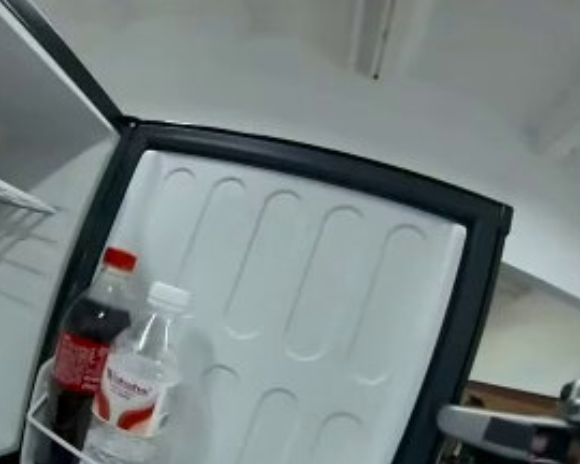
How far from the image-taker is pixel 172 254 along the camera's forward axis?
0.317 m

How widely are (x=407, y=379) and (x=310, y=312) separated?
4.02 inches

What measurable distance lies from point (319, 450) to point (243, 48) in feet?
11.758

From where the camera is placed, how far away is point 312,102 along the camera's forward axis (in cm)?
296.4

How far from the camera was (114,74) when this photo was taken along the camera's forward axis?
3.228 meters

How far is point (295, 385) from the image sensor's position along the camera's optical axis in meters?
0.258

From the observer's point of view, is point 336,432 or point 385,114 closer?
point 336,432

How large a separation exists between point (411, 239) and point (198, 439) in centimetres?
26.6

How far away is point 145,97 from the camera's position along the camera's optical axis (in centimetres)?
311.7

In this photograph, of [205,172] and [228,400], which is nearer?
[228,400]

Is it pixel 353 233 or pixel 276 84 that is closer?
pixel 353 233

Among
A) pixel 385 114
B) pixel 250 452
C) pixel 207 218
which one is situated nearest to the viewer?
pixel 250 452

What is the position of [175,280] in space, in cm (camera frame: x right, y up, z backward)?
(-11.3, -4.4, -30.6)

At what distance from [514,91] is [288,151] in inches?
134.62

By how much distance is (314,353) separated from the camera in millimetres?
267

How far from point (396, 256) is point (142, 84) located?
361.8cm

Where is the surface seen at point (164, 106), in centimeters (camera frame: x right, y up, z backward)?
(-117.3, 125.4, -306.8)

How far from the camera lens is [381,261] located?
288 mm

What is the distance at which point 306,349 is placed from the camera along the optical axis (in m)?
0.269

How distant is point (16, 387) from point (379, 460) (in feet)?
1.303

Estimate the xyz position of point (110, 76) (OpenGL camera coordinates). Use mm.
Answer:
(-1844, 1760, -3225)

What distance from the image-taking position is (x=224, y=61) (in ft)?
10.324

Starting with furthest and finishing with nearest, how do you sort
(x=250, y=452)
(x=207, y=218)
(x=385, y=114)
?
(x=385, y=114)
(x=207, y=218)
(x=250, y=452)
